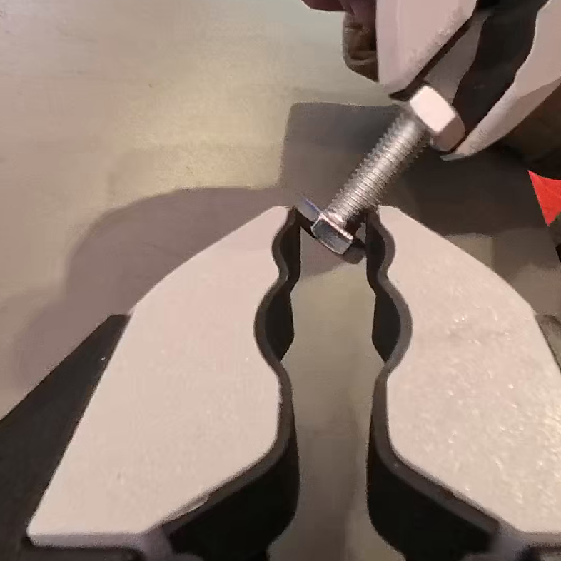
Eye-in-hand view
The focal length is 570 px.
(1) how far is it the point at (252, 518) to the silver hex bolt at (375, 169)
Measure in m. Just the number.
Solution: 0.083
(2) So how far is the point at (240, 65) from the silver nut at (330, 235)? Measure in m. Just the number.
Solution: 0.226
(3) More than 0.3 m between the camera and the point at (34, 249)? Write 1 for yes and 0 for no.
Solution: 0
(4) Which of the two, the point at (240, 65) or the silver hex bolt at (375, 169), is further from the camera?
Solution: point at (240, 65)
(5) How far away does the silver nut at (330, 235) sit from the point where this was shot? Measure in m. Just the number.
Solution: 0.129
